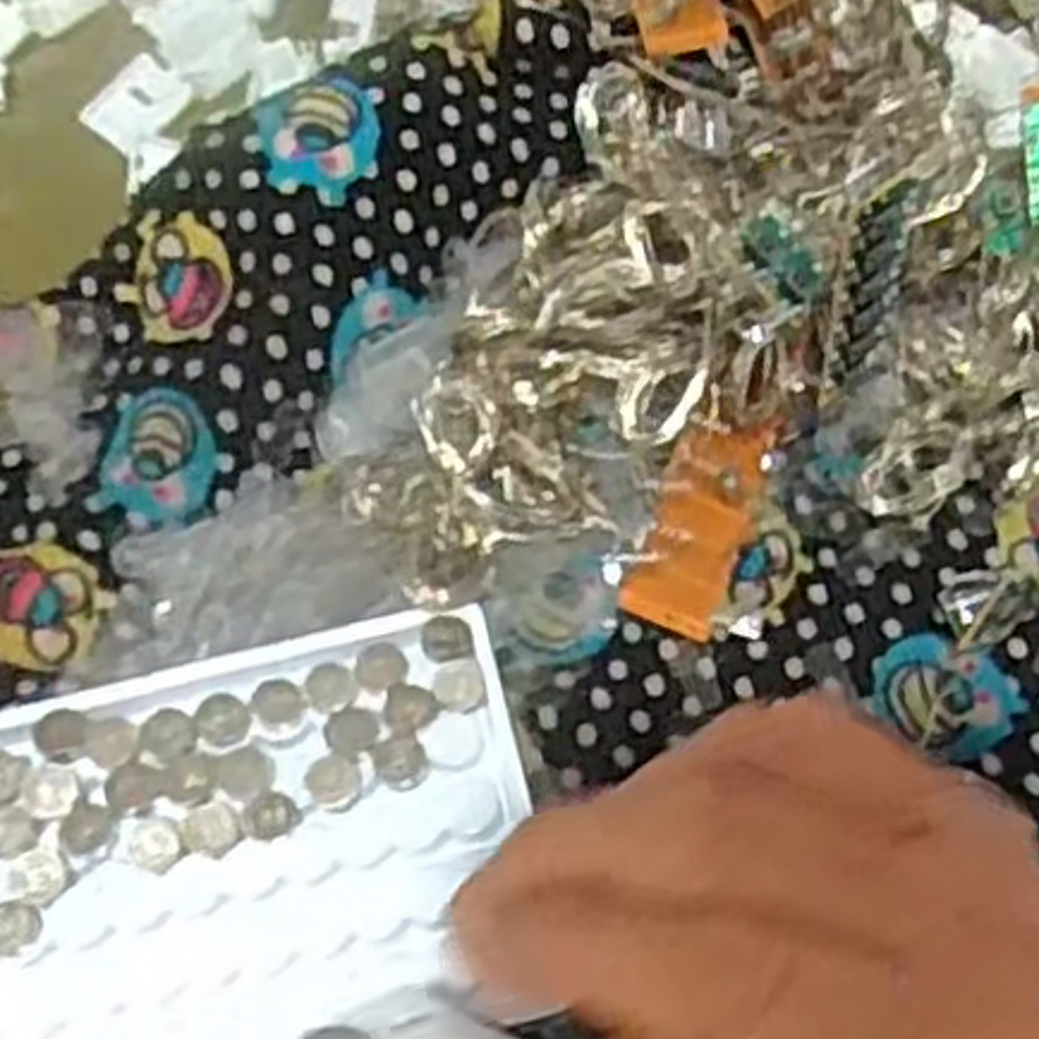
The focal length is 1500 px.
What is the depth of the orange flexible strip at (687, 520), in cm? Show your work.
Edges: (760, 423), (673, 635)
Physical size: about 5.4 cm
Apparent size = sqrt((760 - 673)^2 + (635 - 423)^2) = 229 px
Distance from the camera = focal length * physical size / apparent size = 1500 * 5.4 / 229 = 35.4 cm
